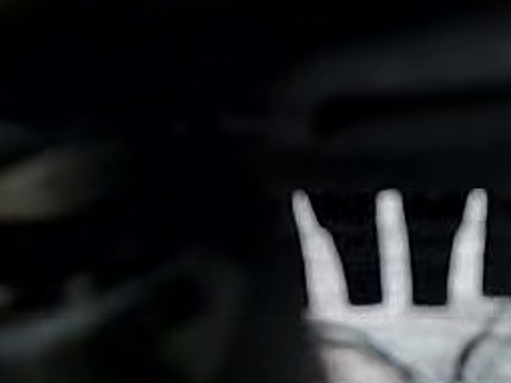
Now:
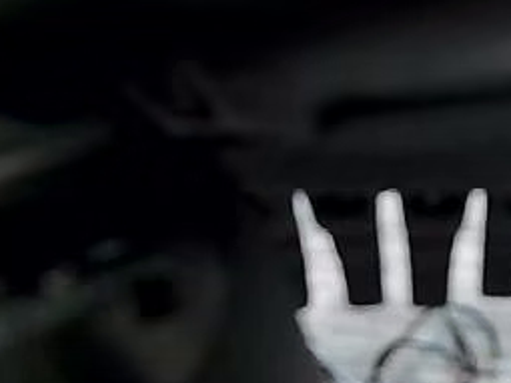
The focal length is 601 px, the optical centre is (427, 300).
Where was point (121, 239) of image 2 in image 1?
on the gripper
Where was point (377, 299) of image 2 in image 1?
on the gripper
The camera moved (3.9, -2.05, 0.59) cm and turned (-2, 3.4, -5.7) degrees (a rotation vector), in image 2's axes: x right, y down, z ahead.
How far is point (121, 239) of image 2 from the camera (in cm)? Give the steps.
Match in image 1: it moves with the camera, so can't triangulate
Estimated depth ≈ 6.7 cm
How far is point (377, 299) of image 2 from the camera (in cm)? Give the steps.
Match in image 1: it moves with the camera, so can't triangulate
Estimated depth ≈ 12.3 cm
